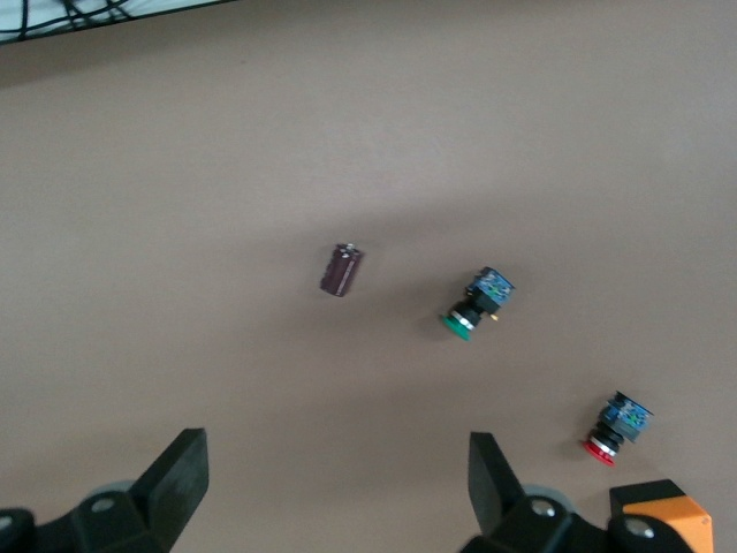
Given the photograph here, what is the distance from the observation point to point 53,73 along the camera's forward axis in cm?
45.7

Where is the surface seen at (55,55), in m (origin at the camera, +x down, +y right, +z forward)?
(-0.229, -0.324, 0.454)

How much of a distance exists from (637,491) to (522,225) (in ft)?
1.166

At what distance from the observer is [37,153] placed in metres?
0.472

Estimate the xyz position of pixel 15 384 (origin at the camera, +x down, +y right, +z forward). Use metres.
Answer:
(0.125, -0.420, 0.520)

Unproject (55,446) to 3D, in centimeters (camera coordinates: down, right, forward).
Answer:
(20.4, -38.3, 53.5)

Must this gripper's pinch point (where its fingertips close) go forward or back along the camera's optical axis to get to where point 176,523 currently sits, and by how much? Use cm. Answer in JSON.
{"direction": "back", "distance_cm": 3.7}

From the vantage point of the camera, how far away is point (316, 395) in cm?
52.0

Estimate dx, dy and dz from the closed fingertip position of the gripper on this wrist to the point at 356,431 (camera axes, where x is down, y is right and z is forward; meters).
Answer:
(0.122, -0.007, 0.365)

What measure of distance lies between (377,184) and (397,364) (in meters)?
0.203

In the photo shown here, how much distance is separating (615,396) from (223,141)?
52.5cm

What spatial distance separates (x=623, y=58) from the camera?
1.477 feet

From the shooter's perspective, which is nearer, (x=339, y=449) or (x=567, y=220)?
(x=567, y=220)

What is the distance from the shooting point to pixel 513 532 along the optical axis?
0.314 ft

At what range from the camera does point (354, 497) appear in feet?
1.788

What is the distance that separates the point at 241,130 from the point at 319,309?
0.683ft

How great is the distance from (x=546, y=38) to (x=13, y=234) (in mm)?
607

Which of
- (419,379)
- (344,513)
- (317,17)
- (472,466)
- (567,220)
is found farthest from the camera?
(344,513)

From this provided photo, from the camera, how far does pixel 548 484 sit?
0.540 metres

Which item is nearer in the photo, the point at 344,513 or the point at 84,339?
the point at 84,339

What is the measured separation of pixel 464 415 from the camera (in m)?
0.524

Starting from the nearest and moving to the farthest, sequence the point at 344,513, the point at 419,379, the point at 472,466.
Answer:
the point at 472,466 < the point at 419,379 < the point at 344,513

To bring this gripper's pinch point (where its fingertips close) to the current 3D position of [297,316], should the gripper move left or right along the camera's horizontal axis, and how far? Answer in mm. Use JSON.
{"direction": "left", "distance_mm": 72}

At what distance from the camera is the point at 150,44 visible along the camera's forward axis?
45.1 centimetres

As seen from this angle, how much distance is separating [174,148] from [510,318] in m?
0.410

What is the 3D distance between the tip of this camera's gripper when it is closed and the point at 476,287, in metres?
0.337

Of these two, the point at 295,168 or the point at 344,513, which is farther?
the point at 344,513
